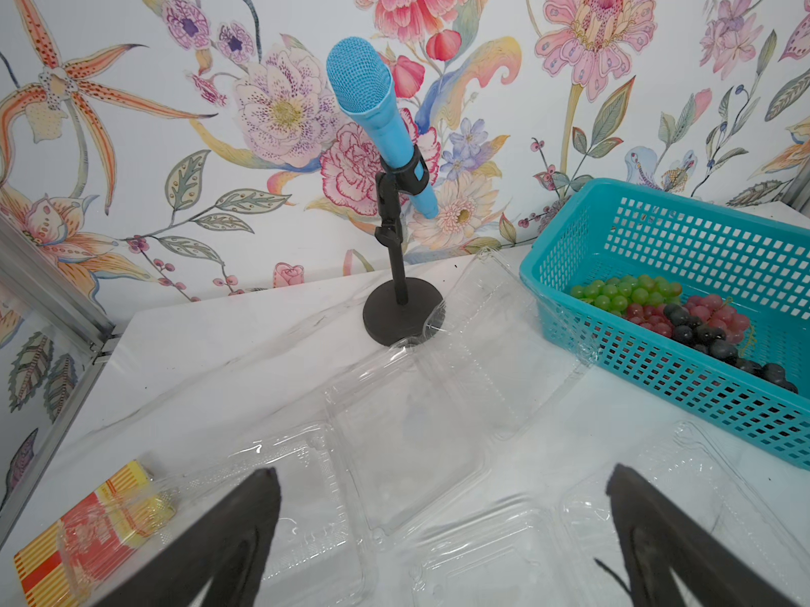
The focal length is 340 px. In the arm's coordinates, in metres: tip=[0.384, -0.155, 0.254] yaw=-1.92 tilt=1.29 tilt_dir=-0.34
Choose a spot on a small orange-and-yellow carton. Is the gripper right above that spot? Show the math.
Small orange-and-yellow carton: at (95, 519)
Spot straight below the gripper: below the picture
Offset right in the picture ≈ -0.306 m
Offset up in the picture ≈ 0.055 m
Picture right, in the arm's axes = (cos(yaw), sin(yaw)) = (cos(-1.92), sin(-1.92)) = (-0.342, -0.940)
Picture up, in the arm's axes = (-sin(yaw), cos(yaw)) = (0.940, -0.342)
Move = offset right * picture right + offset up * picture up = -0.306 * (-0.342, -0.940) + 0.055 * (0.940, -0.342) = (0.156, 0.269) m
New position = tip + move = (0.384, -0.155) + (0.156, 0.269) = (0.540, 0.114) m
Distance to move = sqrt(0.156^2 + 0.269^2) = 0.311 m
Lined up (within 0.02 m)? 0.311 >= 0.02, so no
